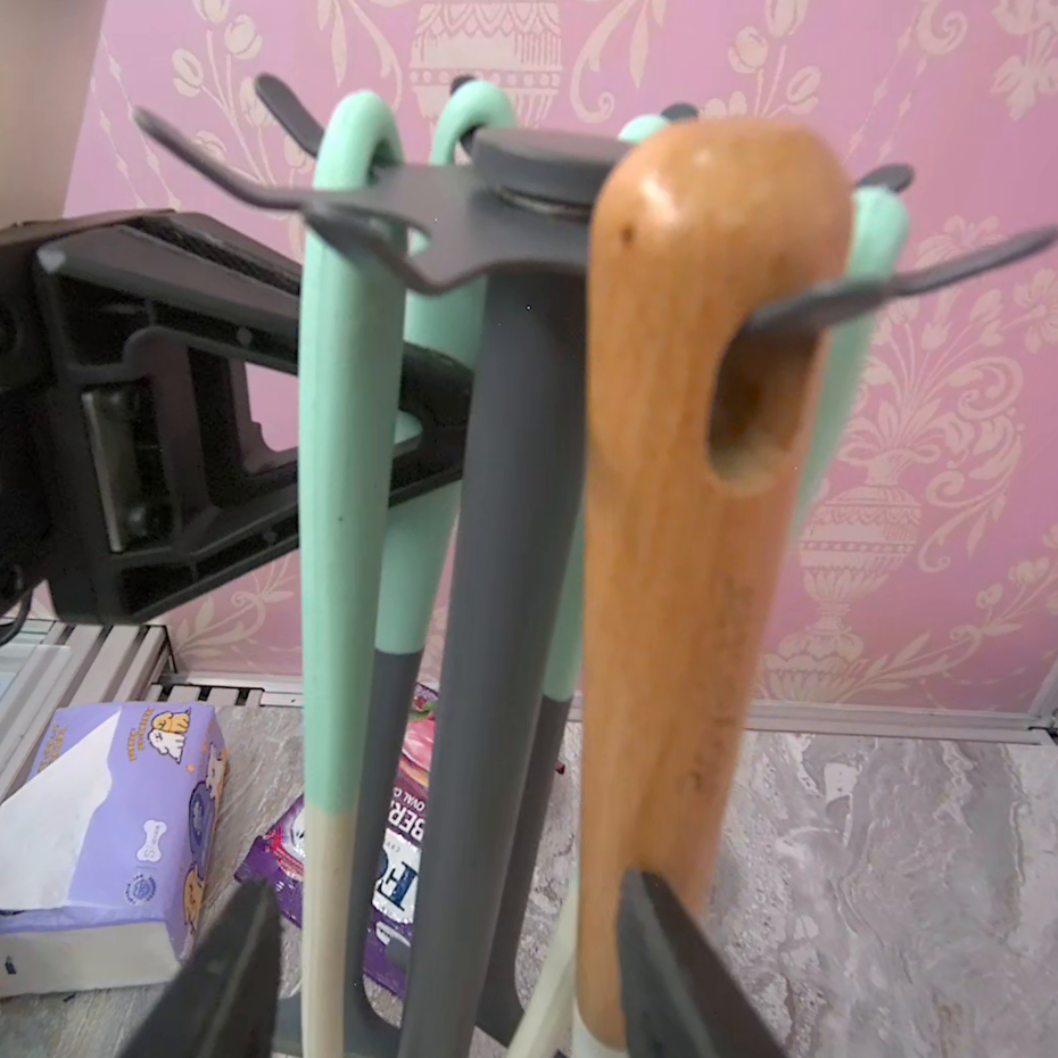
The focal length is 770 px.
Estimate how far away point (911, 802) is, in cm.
50.1
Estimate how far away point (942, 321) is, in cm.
46.2
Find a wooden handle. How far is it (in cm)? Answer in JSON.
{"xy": [726, 205], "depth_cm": 5.6}
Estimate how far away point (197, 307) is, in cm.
12.7
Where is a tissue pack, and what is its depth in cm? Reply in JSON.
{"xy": [118, 935], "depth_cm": 37.8}
